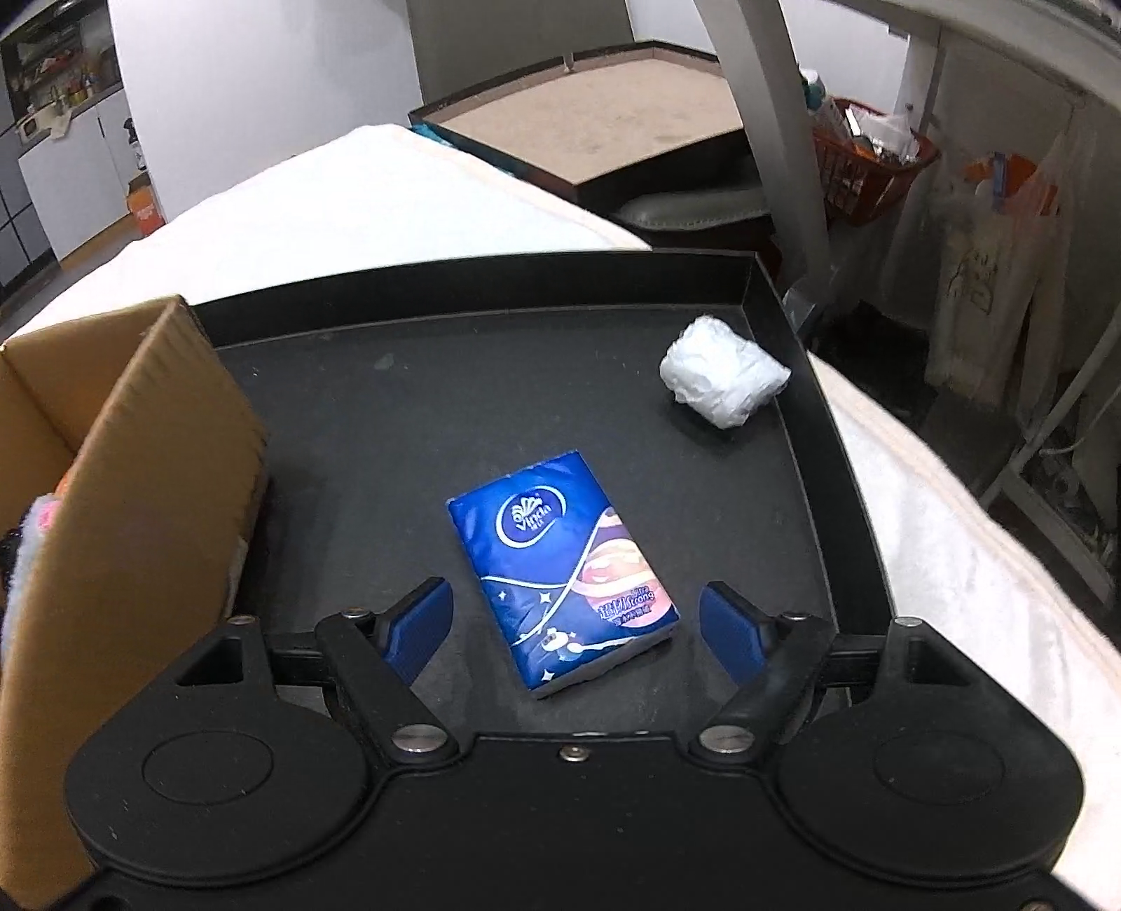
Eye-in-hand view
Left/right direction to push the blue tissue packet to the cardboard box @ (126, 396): left.
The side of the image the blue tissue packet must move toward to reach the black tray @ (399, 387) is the left.
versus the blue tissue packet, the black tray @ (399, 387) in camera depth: farther
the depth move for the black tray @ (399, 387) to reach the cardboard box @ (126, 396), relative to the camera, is closer
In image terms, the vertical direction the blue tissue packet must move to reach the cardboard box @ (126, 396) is up.
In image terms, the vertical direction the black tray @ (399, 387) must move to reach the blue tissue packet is down.
